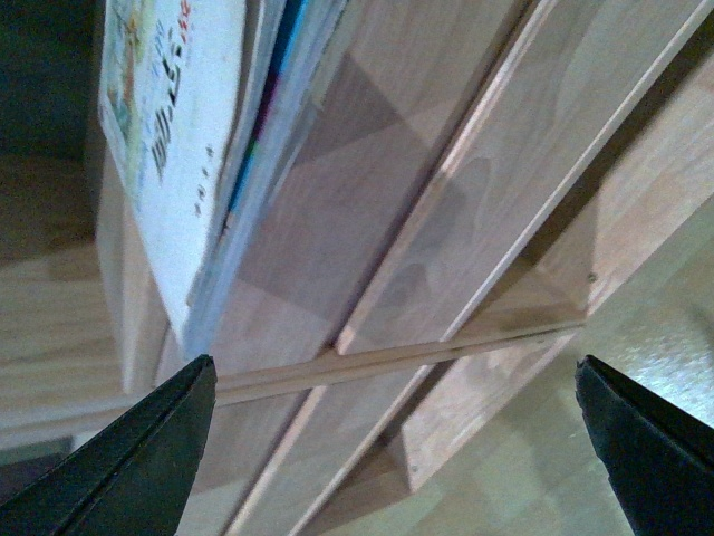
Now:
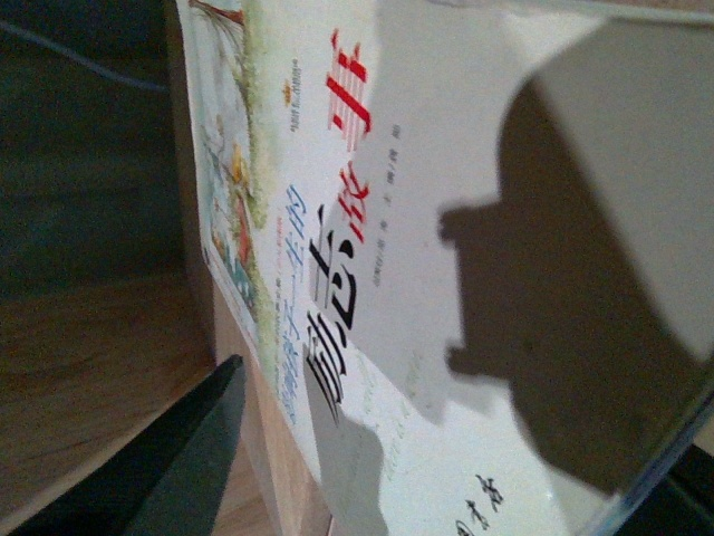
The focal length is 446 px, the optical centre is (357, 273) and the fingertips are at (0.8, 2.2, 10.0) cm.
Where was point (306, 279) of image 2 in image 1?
[159, 86]
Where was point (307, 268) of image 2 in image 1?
[160, 77]
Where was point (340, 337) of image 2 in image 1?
[169, 116]
